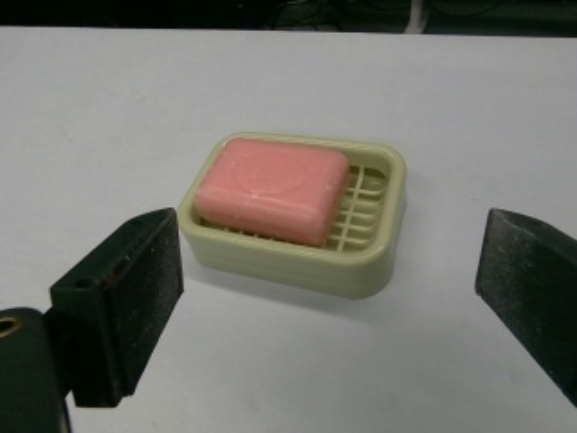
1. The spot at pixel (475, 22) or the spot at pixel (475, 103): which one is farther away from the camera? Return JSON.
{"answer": "spot at pixel (475, 22)"}
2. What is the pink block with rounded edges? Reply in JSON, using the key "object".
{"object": "bar of soap"}
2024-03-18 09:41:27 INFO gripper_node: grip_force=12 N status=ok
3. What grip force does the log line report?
12 N
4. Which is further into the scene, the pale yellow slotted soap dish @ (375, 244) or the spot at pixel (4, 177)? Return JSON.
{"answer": "spot at pixel (4, 177)"}
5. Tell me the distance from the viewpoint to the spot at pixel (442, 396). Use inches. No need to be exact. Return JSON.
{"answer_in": 7}
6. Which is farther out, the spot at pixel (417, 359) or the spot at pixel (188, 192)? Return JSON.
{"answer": "spot at pixel (188, 192)"}
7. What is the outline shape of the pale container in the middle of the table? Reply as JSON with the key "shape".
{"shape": "rounded rectangle"}
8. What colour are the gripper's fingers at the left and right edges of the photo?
Black
